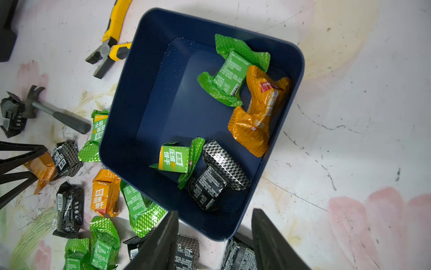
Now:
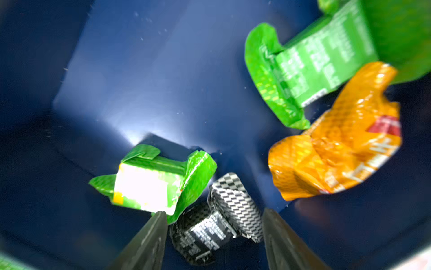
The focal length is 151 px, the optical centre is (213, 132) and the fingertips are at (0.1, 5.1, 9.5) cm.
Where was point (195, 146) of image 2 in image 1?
[196, 136]
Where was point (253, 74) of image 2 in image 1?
[207, 91]
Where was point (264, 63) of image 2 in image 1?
[211, 85]
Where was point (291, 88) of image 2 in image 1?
[223, 89]
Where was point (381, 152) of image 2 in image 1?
[270, 97]
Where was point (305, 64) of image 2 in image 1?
[224, 78]
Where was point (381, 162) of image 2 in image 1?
[271, 102]
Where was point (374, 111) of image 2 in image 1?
[257, 82]
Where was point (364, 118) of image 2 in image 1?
[257, 87]
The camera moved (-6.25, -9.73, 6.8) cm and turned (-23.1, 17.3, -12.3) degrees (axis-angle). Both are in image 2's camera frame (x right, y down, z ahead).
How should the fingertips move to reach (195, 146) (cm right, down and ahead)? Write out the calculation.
Same point in image 1: (196, 136)
Lens distortion: small
With the camera's turn undone = (196, 136) rotated by (23.1, -17.3, 12.3) degrees = (149, 59)
Parallax in y = 59 - 146 = -87 px
Pixels from centre = 59 - 132 = -73 px
Depth = (focal length × move down - pixels from centre × move ahead) / parallax = (151 × (-9.73) - (-73) × 6.8) / (-87) = (-1469.23 - (-496.4)) / (-87) = -972.83 / (-87) = 11.2 cm
Right of the camera = (x - centre x) × depth / focal length = (195 - 213) × 11.2 / 151 = -1.3 cm
Down from the camera = (y - centre y) × depth / focal length = (146 - 132) × 11.2 / 151 = 1.0 cm
From the fingertips = (right, down, depth) - fingertips = (-1.3, 1.0, 11.2) - (0.1, 5.1, 9.5) = (-1.4, -4.1, 1.7) cm
Between the fingers? no
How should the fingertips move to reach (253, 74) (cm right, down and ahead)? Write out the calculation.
Same point in image 1: (207, 91)
Lens distortion: small
With the camera's turn undone = (207, 91) rotated by (23.1, -17.3, 12.3) degrees = (172, 1)
Parallax in x = 172 - 253 = -81 px
Pixels from centre = 172 - 213 = -41 px
Depth = (focal length × move right - pixels from centre × move ahead) / parallax = (151 × (-6.25) - (-41) × 6.8) / (-81) = (-943.75 - (-278.8)) / (-81) = -664.95 / (-81) = 8.2 cm
Right of the camera ≈ 2.2 cm
Down from the camera ≈ -2.9 cm
From the fingertips = (right, down, depth) - fingertips = (2.2, -2.9, 8.2) - (0.1, 5.1, 9.5) = (2.1, -8.0, -1.3) cm
Between the fingers? no
